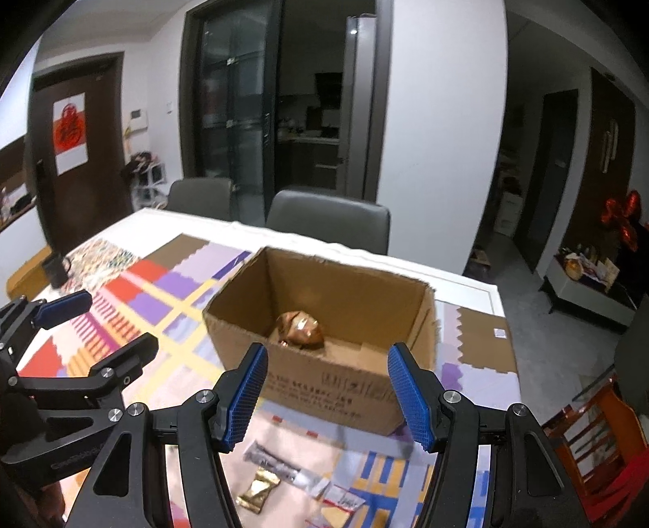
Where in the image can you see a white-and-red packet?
(344, 498)

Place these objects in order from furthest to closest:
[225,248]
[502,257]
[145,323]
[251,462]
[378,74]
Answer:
[502,257], [378,74], [225,248], [145,323], [251,462]

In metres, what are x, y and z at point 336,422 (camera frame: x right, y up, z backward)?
(0.015, -0.198, -0.271)

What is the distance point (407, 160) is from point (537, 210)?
7.435 feet

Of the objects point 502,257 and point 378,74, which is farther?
point 502,257

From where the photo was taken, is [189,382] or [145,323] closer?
[189,382]

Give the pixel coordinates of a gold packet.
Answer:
(259, 494)

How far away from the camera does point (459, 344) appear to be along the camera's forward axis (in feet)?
1.29

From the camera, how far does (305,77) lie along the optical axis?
2.84 meters

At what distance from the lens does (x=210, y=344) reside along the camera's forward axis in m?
0.38

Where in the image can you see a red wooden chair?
(597, 431)

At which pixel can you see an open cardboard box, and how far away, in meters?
(324,378), 0.211 meters

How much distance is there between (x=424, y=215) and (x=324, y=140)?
235.9 centimetres

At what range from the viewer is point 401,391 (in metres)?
0.10

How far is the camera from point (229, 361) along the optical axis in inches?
10.42

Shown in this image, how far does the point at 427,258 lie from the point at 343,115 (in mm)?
1022

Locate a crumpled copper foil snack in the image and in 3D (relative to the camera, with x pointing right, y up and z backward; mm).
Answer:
(300,329), at (-34, -92, -345)

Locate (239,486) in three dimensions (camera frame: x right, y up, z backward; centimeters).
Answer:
(-10.0, -25.3, -19.2)

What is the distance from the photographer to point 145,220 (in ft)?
2.77

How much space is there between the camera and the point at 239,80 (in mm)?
1324

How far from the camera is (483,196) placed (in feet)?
3.54

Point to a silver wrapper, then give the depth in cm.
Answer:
(279, 467), 20.9 cm

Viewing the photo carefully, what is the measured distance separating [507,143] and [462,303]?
3.65m
